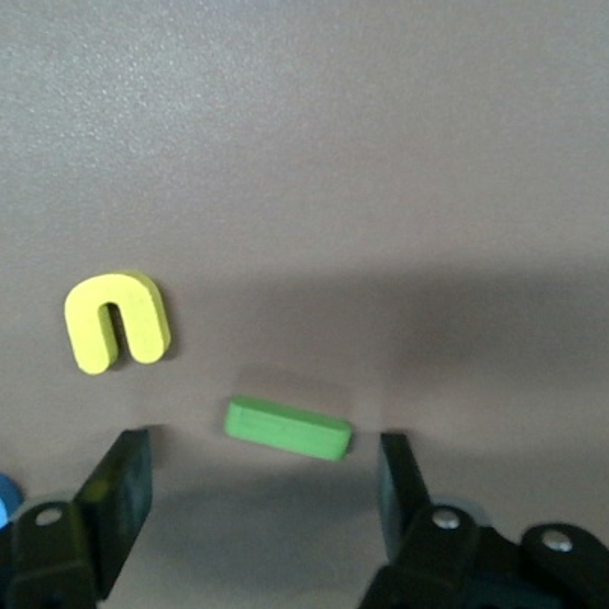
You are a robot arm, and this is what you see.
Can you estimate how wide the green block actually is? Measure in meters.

I'd put it at 0.010 m.

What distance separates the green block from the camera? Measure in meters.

Looks like 0.149 m.

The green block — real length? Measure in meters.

It comes to about 0.032 m.

